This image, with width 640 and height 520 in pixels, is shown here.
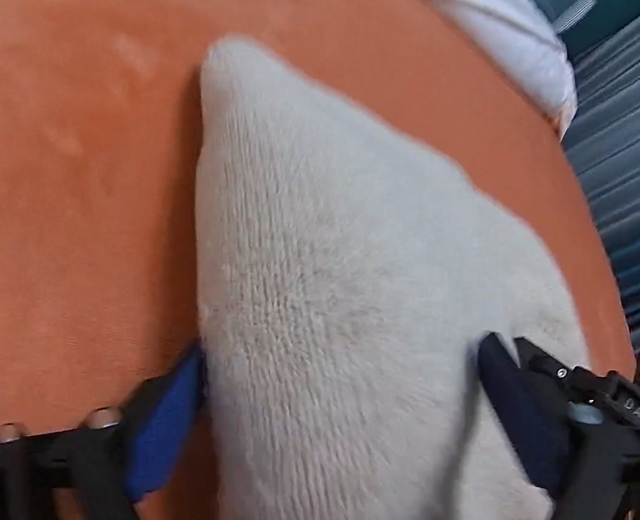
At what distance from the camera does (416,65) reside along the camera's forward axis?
0.467m

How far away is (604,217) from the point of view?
58.49 inches

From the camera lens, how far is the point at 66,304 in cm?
12.7

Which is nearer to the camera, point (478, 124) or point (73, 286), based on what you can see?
point (73, 286)

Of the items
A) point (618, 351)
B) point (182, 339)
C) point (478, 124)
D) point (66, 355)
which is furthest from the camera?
point (618, 351)

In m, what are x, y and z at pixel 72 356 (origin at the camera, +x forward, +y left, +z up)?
(0.122, 0.097, -0.039)

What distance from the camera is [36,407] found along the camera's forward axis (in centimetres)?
10.6

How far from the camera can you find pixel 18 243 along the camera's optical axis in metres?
0.120

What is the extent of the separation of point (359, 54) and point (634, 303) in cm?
166.2

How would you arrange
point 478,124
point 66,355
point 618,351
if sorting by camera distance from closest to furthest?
point 66,355
point 478,124
point 618,351

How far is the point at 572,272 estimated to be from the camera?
631 mm

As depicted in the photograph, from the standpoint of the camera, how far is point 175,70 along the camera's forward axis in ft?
0.653

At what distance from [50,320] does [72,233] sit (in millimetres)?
38

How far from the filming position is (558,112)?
121.1 cm

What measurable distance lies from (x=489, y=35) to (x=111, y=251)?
1076 millimetres

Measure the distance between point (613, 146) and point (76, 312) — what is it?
220.0cm

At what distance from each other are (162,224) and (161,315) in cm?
4.3

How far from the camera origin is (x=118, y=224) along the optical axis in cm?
15.3

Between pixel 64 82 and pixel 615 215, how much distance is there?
202.9 centimetres

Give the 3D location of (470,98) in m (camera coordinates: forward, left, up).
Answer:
(0.582, -0.259, 0.278)

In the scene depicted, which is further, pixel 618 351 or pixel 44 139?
pixel 618 351

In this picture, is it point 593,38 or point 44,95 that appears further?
point 593,38

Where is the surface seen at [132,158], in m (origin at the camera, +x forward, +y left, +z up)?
(0.166, 0.093, 0.048)
